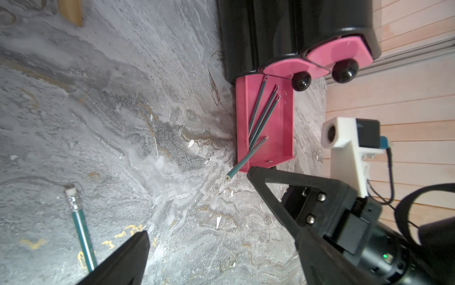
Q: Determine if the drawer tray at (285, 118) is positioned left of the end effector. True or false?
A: false
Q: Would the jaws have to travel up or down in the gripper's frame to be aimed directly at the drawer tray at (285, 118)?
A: down
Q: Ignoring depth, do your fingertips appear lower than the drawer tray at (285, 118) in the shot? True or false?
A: true
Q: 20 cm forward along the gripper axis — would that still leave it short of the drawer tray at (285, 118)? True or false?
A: true
